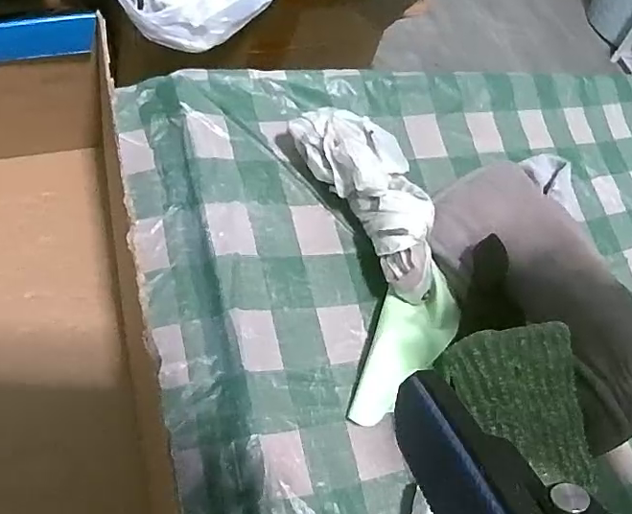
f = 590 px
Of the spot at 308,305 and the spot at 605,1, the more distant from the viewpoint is the spot at 605,1.
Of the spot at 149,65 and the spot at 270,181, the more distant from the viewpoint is the spot at 149,65.
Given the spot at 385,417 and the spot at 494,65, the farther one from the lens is the spot at 494,65.
